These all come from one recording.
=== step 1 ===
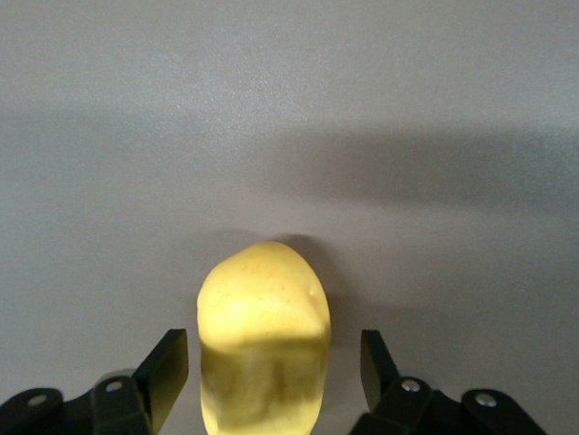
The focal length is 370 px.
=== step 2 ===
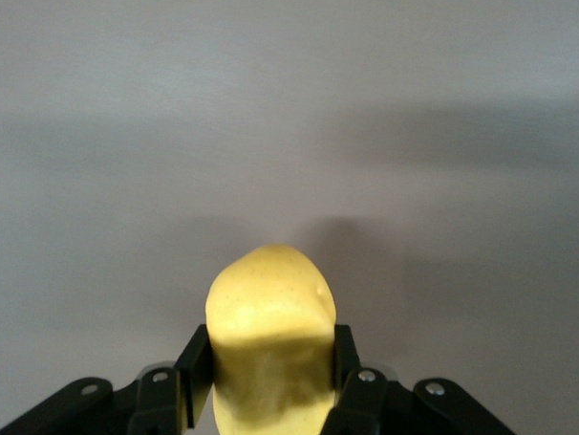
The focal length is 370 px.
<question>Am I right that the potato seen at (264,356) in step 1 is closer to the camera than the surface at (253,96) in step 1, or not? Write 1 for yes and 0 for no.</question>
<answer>1</answer>
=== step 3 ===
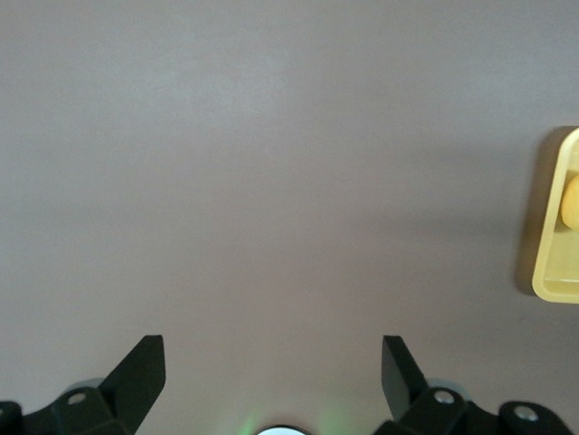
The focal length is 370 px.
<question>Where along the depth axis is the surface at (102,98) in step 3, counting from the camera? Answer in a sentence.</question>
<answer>The camera is 58.0 centimetres from the surface at (102,98) in step 3.</answer>
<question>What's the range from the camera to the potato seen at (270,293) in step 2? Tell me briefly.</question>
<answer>Somewhere near 12.7 centimetres.</answer>
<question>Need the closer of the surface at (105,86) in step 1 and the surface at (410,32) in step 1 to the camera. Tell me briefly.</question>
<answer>Looks like the surface at (410,32) in step 1.</answer>
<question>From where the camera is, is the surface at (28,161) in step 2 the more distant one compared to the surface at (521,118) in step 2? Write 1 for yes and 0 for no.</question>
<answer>1</answer>
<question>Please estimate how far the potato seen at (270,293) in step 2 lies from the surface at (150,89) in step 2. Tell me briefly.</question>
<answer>Roughly 14.2 centimetres.</answer>
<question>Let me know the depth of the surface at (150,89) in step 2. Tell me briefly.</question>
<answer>20.4 centimetres from the camera.</answer>
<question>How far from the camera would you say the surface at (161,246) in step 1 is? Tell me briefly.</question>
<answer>Roughly 16.9 centimetres.</answer>
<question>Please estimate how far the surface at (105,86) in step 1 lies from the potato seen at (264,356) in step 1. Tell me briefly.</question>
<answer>roughly 12.9 centimetres</answer>
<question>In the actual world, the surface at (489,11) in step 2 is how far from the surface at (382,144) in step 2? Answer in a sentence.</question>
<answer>My estimate is 7.6 centimetres.</answer>
